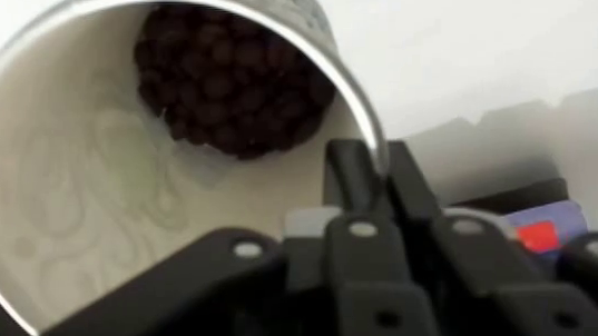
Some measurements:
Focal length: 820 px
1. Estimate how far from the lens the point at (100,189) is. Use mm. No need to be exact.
207
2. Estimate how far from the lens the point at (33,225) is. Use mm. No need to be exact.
180
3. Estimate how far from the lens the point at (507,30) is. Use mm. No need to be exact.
365
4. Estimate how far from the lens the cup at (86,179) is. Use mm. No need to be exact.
203
